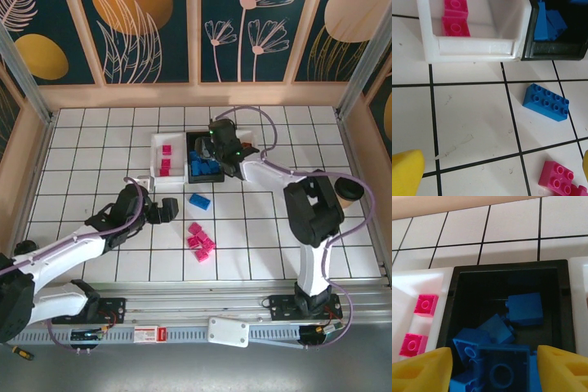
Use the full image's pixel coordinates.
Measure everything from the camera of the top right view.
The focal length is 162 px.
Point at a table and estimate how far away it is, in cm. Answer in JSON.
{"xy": [473, 118], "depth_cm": 20.1}
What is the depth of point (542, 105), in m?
0.22
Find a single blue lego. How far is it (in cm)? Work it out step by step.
Pixel: (546, 102)
Edges: (525, 93), (568, 112)
Size in pixels = √((568 − 525)² + (112 − 93)²) = 47 px
Real size ≈ 6.7 cm
Depth = focal length × real size ÷ size in pixels = 162 × 6.7 ÷ 47 = 23.1 cm
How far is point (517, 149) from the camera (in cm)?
20.7
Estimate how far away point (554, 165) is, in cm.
19.5
